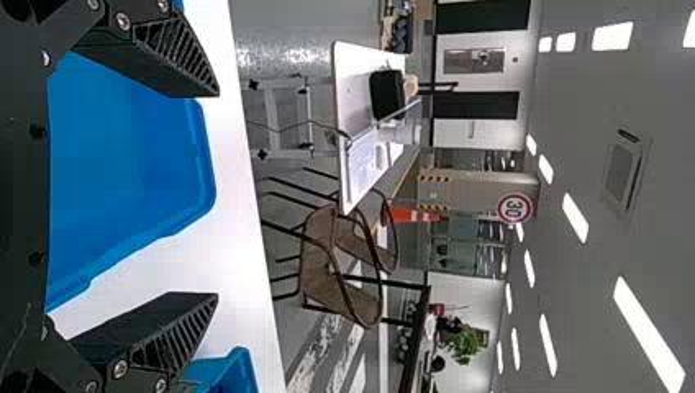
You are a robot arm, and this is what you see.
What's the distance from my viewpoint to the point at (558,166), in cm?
Depth: 634.4 centimeters.

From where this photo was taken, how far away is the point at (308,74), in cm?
About 257.0 centimeters from the camera.

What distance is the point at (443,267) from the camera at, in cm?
Roughly 1073.4 centimeters.

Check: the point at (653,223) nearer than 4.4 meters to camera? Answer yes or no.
Yes

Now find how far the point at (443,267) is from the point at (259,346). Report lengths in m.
About 10.681 meters, straight-line.

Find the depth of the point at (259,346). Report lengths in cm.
Close to 68.0 centimeters.

